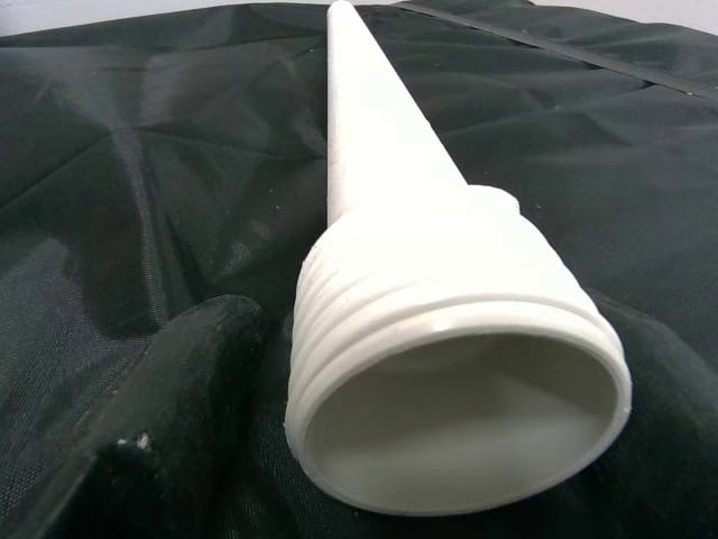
the point at <554, 202> compared to the point at <266, 174>, nearer	The point at <554, 202>.
the point at <369, 220> depth value	7.0 cm.
measured distance the point at <652, 486> to the point at <247, 386>	6.4 cm.
depth at the point at <247, 386>	8.3 cm.
the point at <652, 486> camera distance	6.2 cm.
